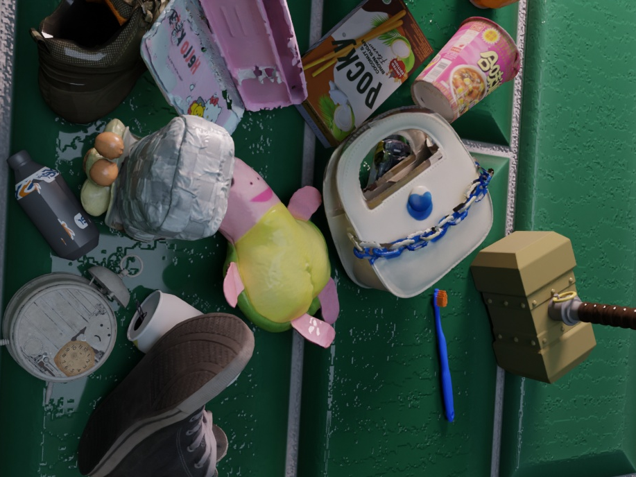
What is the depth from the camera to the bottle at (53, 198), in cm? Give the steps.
Edge pixels: (16, 153), (84, 254)
Physical size across the view ~ 11.6 cm
Size in the image = sqrt((84 - 16)**2 + (254 - 153)**2) = 122 px
Focal length ~ 640 px
Depth = focal length * physical size / size in the image = 640 * 11.6 / 122 = 60.9 cm
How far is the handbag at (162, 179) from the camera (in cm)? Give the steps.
Edge pixels: (110, 187), (231, 186)
Physical size across the view ~ 11.0 cm
Size in the image = sqrt((231 - 110)**2 + (187 - 186)**2) = 121 px
Depth = focal length * physical size / size in the image = 640 * 11.0 / 121 = 58.2 cm
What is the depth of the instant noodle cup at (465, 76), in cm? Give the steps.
Edge pixels: (505, 30), (436, 112)
Physical size across the view ~ 13.5 cm
Size in the image = sqrt((505 - 436)**2 + (112 - 30)**2) = 107 px
Depth = focal length * physical size / size in the image = 640 * 13.5 / 107 = 80.7 cm
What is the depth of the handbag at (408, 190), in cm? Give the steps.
Edge pixels: (338, 256), (467, 149)
Physical size across the view ~ 19.2 cm
Size in the image = sqrt((467 - 338)**2 + (256 - 149)**2) = 168 px
Depth = focal length * physical size / size in the image = 640 * 19.2 / 168 = 73.1 cm
